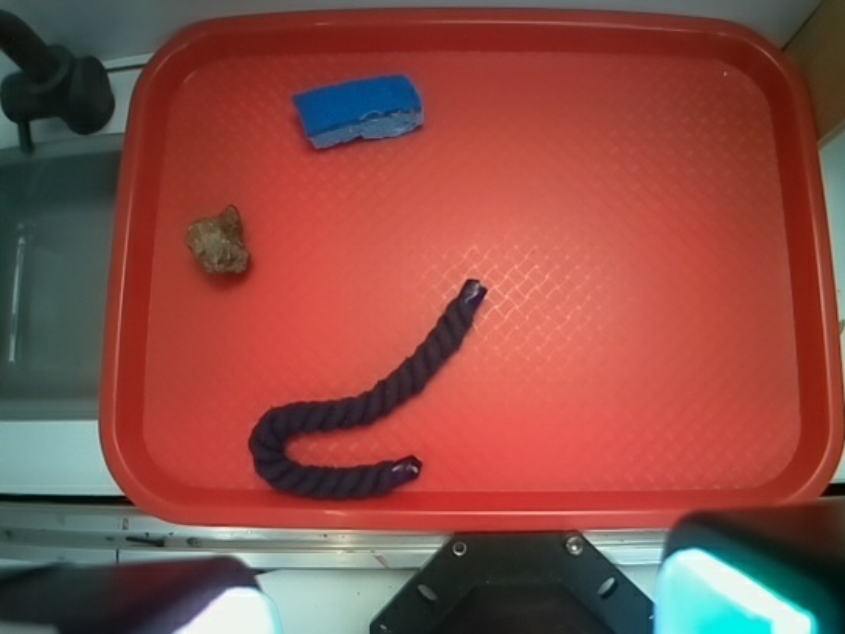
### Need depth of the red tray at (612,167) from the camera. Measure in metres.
0.296 m.

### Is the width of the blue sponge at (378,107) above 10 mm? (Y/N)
Y.

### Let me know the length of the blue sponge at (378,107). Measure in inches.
2.6 in.

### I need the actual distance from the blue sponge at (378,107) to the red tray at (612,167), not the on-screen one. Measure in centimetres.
13.8 cm.

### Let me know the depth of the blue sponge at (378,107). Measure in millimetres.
278 mm.

